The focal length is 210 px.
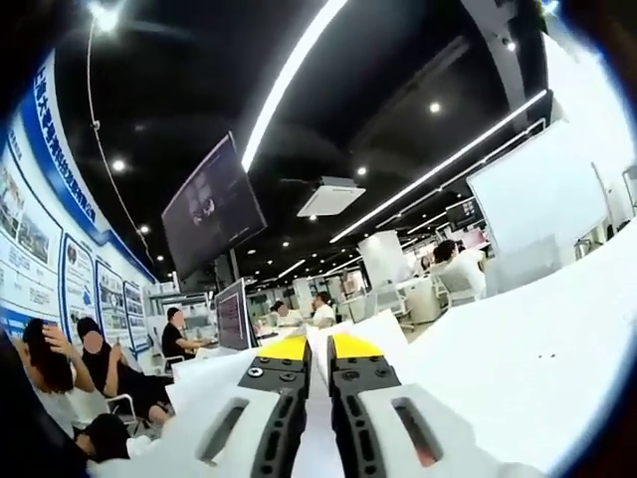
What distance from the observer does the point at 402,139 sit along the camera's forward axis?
2975mm

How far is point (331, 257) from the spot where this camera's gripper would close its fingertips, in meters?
5.165

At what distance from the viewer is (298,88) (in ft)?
6.051

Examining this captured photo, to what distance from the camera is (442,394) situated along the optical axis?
282 mm

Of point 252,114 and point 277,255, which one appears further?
point 277,255

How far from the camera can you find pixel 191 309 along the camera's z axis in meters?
4.000

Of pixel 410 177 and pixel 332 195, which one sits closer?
pixel 332 195

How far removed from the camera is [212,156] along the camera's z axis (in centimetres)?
63.5

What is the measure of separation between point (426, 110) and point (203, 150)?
3.199 metres

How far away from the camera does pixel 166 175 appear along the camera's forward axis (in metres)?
2.300

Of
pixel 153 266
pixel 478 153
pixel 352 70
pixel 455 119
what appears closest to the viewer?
pixel 352 70

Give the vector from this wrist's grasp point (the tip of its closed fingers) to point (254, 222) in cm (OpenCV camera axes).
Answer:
(-20.2, -11.3, 47.2)

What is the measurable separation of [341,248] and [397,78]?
13.331 ft

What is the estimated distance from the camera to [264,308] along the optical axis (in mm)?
4797

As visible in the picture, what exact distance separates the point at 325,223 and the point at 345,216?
513 millimetres

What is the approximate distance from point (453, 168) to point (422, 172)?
972mm

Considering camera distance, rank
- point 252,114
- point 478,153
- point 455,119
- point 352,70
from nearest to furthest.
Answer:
point 352,70
point 252,114
point 455,119
point 478,153

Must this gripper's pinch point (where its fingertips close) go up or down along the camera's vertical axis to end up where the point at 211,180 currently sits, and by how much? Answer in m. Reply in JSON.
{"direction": "up", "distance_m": 0.272}

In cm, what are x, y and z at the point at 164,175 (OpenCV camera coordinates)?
(-218.4, -94.2, 227.8)

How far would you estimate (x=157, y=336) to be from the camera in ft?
9.636

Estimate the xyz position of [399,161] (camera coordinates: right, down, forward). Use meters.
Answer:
(1.507, -1.499, 3.513)

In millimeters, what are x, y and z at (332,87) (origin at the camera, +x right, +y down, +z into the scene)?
(161, -1773, 1921)

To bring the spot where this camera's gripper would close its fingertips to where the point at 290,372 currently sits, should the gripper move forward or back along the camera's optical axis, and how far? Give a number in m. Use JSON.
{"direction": "back", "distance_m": 0.056}

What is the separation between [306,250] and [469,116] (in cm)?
473.6

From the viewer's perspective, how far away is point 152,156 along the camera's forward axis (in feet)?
6.284

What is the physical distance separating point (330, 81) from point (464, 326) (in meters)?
2.480
